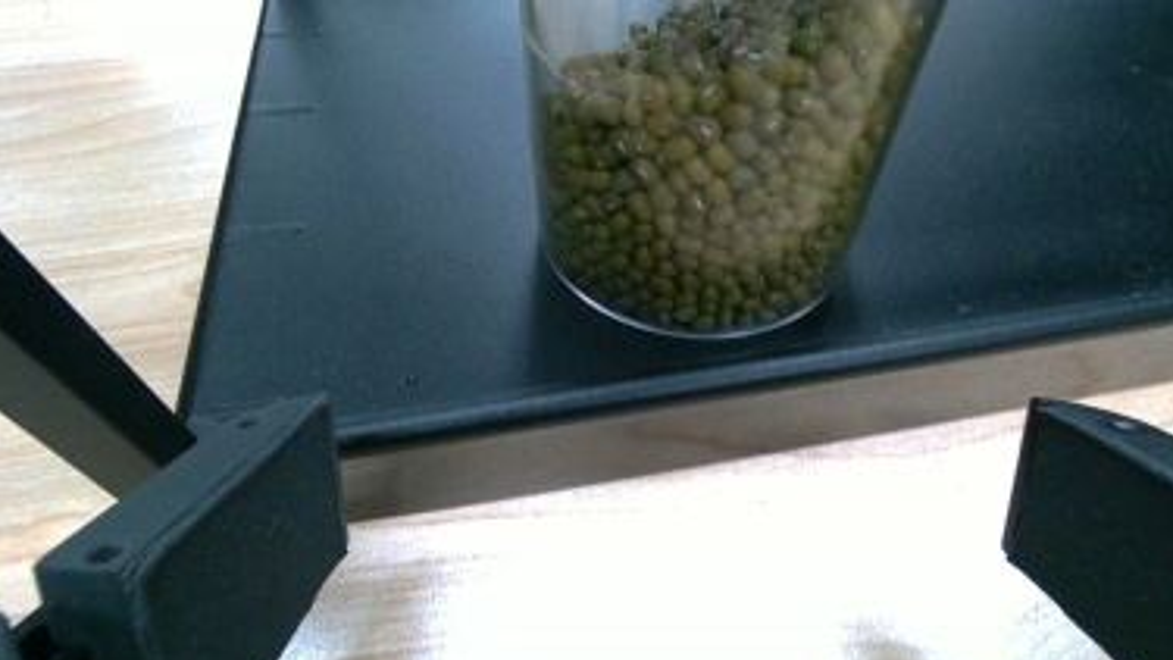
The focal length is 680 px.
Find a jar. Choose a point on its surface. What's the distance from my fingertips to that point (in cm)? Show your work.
Where the fingertips would meet: pixel (668, 420), depth ≈ 11.4 cm
Jar: pixel (717, 104), depth ≈ 9.4 cm
Forward = object depth − fingertip depth = 9.4 − 11.4 = -2.0 cm
Right of the fingertips ≈ 0.5 cm
Down from the fingertips ≈ -4.5 cm
Straight-line distance = √(forward² + right² + down²) = √((-2.0)² + 0.5² + (-4.5)²) = 4.9 cm
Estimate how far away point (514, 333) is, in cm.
12.8
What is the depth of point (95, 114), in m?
0.189
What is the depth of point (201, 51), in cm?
21.0
